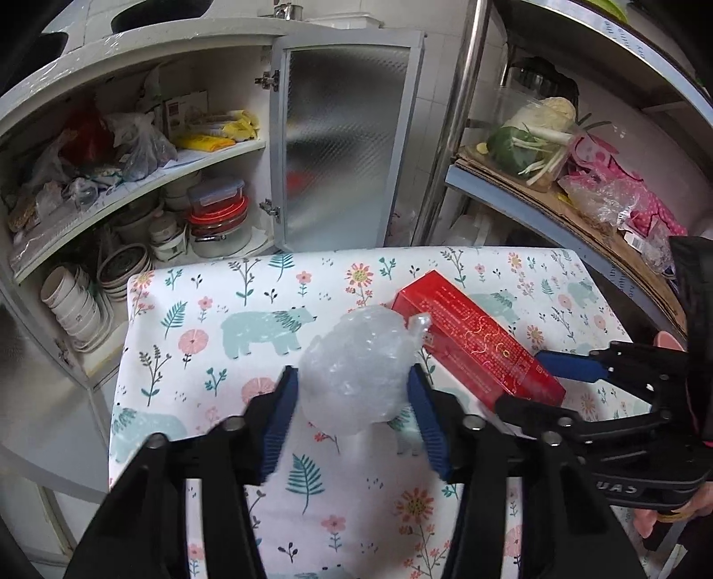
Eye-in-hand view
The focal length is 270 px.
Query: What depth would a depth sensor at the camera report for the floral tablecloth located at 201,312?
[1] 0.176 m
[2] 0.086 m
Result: [1]
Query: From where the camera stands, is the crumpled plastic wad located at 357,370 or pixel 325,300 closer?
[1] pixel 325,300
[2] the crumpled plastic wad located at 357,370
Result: [2]
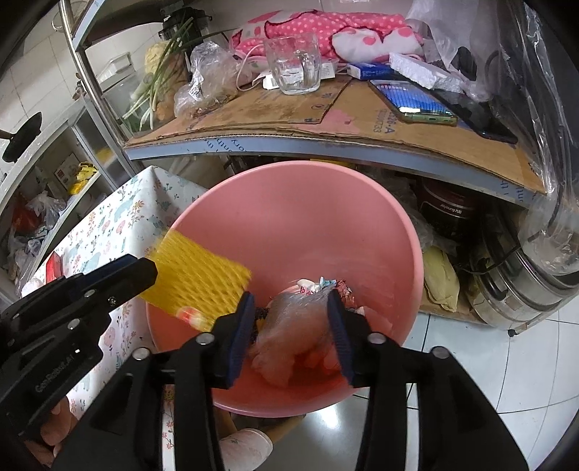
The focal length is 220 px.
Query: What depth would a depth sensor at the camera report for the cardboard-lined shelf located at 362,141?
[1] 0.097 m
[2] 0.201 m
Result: [2]
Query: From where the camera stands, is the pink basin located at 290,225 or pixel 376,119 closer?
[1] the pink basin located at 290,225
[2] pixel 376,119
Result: [2]
